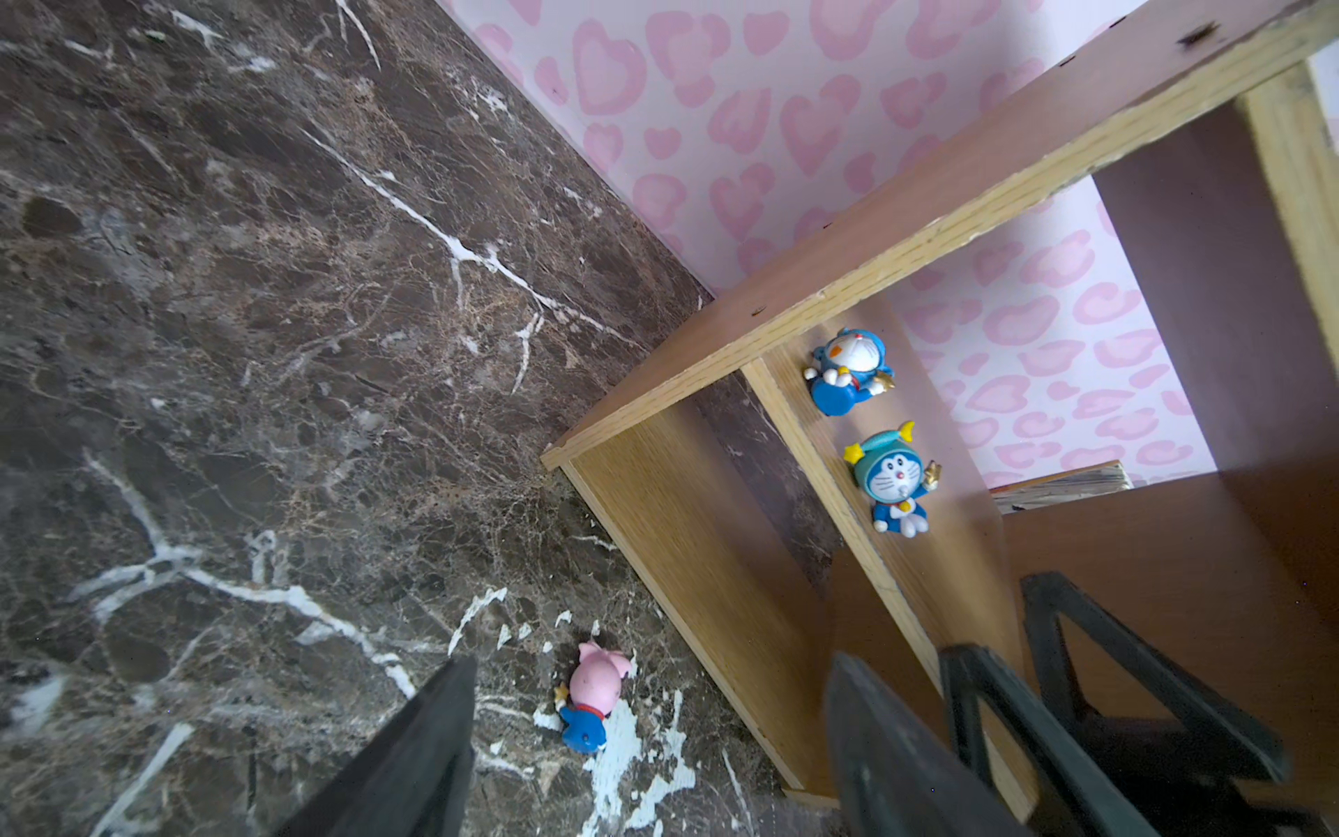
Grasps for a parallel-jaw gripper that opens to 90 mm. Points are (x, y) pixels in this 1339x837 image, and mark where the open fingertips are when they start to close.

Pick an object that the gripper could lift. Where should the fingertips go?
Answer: [[533, 678], [630, 704]]

